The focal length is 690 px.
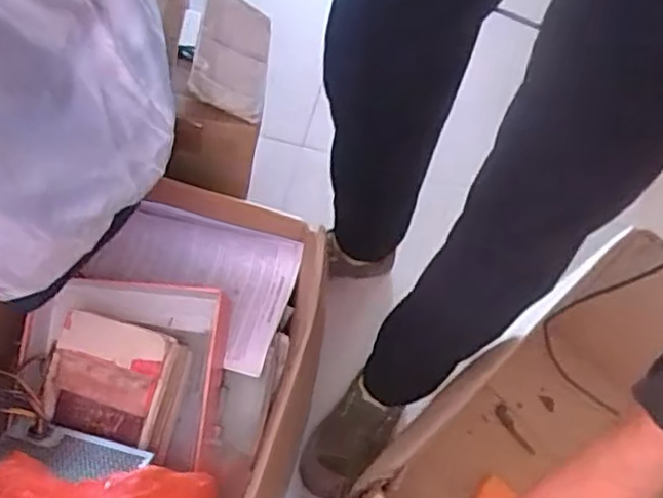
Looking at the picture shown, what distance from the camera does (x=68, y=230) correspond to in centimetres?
53.0

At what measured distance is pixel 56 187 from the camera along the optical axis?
0.530 m

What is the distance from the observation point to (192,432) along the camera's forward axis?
2.586 feet

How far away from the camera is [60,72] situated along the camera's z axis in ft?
1.767

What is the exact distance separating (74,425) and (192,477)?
0.544ft

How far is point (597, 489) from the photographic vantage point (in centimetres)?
45.7

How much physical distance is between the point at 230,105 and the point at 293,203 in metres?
0.416

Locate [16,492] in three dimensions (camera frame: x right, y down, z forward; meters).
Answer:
(-0.243, 0.186, 0.483)

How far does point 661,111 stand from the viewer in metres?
0.582

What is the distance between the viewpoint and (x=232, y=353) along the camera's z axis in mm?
815

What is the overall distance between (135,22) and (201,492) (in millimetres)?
432

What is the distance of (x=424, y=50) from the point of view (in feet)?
2.635

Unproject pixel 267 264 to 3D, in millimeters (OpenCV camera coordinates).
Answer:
(-92, 22, 891)

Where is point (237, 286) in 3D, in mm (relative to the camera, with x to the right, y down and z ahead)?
(-129, 50, 879)

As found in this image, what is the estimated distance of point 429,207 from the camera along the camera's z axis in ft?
3.705
